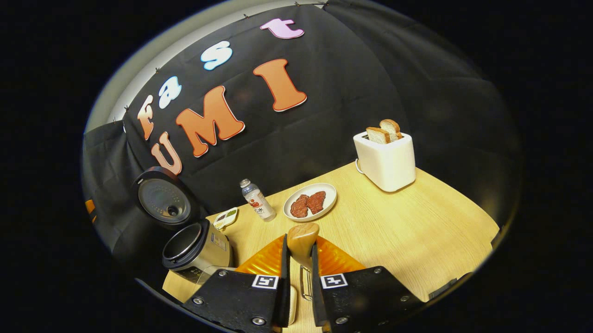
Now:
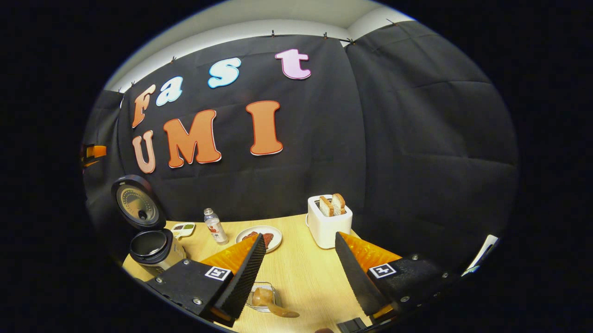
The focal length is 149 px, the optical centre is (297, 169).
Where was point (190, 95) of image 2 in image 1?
[190, 84]
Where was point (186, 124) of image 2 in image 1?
[198, 109]
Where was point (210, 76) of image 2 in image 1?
[204, 62]
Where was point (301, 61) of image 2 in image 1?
[288, 25]
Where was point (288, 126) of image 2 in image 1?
[303, 76]
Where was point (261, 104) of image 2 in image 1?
[267, 64]
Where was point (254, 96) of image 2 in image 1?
[256, 62]
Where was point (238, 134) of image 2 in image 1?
[254, 98]
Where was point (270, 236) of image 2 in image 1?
[322, 194]
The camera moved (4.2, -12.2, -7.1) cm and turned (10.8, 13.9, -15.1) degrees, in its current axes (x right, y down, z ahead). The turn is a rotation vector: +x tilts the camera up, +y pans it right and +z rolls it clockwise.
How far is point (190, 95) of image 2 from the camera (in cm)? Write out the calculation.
In image 1: (190, 84)
Lens distortion: too large to triangulate
Estimated depth ≈ 55.9 cm
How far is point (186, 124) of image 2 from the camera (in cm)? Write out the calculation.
In image 1: (198, 109)
Lens distortion: too large to triangulate
Estimated depth ≈ 59.6 cm
